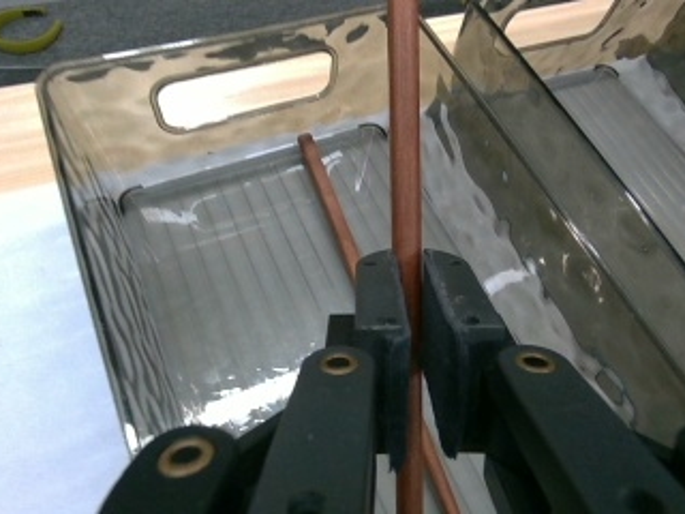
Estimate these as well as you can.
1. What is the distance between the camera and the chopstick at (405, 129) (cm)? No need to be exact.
9 cm
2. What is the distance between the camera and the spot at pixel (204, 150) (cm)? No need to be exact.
24 cm
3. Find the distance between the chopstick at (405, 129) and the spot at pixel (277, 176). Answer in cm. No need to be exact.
17 cm
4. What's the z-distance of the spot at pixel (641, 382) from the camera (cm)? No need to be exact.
15 cm
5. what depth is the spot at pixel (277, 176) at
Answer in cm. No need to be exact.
25 cm
